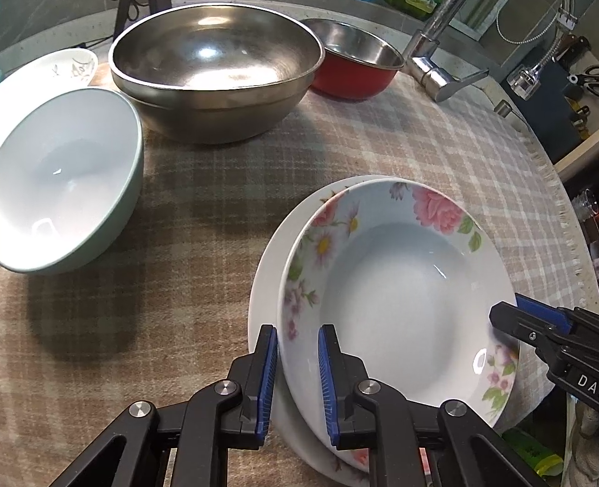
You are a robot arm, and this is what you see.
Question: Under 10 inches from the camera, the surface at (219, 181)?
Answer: Yep

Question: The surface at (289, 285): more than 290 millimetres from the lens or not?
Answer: Nope

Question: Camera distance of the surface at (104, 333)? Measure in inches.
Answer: Around 5.0 inches

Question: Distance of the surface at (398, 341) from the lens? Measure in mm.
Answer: Around 157 millimetres

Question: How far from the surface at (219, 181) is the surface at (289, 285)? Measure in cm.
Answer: Around 9.6 centimetres

